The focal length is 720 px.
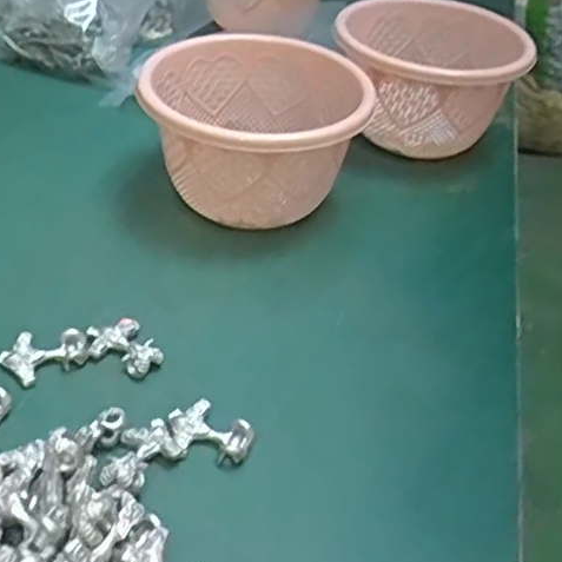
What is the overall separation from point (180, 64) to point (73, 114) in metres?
0.123

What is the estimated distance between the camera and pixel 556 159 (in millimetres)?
2323

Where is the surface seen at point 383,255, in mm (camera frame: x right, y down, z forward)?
(70, -18, 496)

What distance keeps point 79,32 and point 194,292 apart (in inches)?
11.41

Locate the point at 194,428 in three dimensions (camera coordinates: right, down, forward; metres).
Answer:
(-0.041, 0.070, 0.349)

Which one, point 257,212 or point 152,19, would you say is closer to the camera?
point 257,212

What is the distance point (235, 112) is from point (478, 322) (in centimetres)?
23.3

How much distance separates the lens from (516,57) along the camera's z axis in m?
0.547

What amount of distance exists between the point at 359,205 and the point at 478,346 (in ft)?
0.449

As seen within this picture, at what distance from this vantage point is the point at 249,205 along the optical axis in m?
0.455

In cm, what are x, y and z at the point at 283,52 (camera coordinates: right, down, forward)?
(0.2, -15.8, 49.7)

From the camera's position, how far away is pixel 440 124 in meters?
0.545

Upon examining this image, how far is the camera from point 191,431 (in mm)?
348

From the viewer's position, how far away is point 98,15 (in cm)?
59.9

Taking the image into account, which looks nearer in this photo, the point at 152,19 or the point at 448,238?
the point at 448,238

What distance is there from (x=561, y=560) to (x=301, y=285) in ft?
4.135

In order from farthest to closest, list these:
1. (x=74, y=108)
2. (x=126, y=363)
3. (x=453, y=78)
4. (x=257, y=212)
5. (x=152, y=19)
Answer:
(x=152, y=19) → (x=74, y=108) → (x=453, y=78) → (x=257, y=212) → (x=126, y=363)

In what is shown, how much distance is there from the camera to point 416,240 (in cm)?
51.6

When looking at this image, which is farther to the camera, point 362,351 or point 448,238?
point 448,238

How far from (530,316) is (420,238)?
3.665 feet

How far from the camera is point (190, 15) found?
69.4 cm

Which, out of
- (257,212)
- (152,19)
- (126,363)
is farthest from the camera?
(152,19)

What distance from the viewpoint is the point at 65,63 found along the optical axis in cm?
60.1
